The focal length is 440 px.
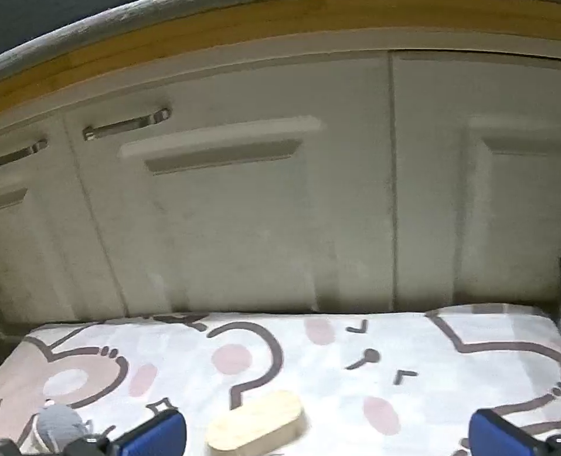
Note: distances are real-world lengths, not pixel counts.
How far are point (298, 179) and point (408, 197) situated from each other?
11.3 centimetres

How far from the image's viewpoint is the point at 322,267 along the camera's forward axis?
1.576ft

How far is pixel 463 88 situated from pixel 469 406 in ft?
0.967

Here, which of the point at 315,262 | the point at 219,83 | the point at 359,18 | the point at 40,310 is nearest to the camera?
the point at 359,18

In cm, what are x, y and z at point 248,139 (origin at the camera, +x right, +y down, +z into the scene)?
(-3.2, -8.7, 42.5)

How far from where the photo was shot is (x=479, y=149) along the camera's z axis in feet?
1.289

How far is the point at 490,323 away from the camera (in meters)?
0.433

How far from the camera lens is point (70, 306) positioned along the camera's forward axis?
0.559 m

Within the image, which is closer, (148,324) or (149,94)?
(149,94)

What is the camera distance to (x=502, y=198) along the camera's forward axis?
1.349 ft

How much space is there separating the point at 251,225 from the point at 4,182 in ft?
1.086

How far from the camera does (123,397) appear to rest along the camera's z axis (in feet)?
1.370

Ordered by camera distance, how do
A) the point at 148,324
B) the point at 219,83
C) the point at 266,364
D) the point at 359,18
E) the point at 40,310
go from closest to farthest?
1. the point at 359,18
2. the point at 219,83
3. the point at 266,364
4. the point at 148,324
5. the point at 40,310

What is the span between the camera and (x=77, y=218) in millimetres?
493

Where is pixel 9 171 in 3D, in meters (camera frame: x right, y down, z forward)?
(-0.340, -0.085, 0.471)

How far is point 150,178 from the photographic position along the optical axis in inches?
18.04

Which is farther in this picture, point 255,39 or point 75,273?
point 75,273

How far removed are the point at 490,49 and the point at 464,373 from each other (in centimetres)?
31.0

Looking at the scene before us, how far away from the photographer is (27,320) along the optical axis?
587 millimetres

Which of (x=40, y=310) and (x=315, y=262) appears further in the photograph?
(x=40, y=310)

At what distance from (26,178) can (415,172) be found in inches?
17.71

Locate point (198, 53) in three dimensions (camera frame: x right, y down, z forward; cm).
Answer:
(-7.6, -16.0, 37.1)

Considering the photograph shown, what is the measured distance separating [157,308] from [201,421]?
200 mm
